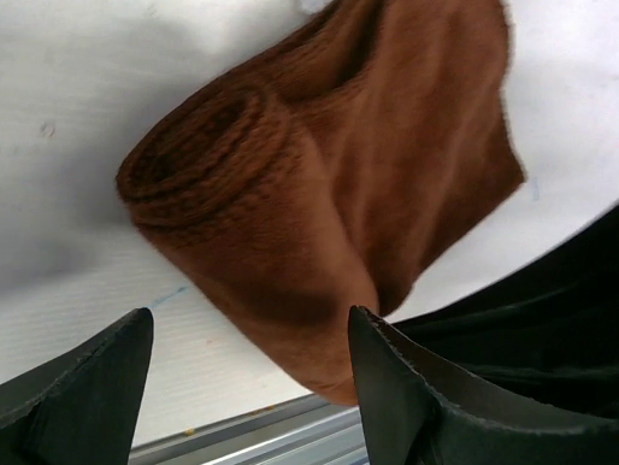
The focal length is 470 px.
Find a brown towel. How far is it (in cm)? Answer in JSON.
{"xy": [308, 182], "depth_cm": 14.7}
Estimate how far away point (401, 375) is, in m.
0.09
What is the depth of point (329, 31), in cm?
16.2
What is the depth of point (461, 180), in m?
0.24
